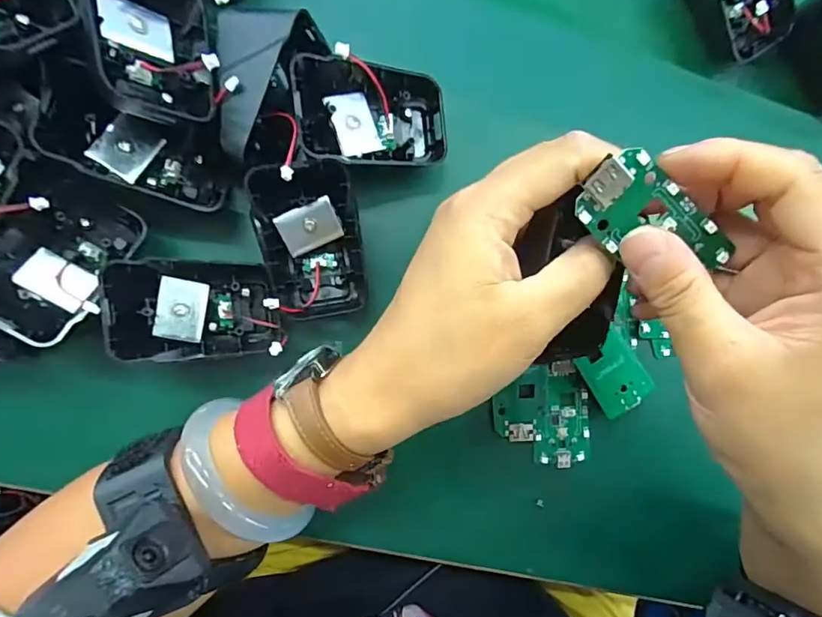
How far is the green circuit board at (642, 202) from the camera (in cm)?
17.6
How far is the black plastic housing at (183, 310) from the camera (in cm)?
23.4
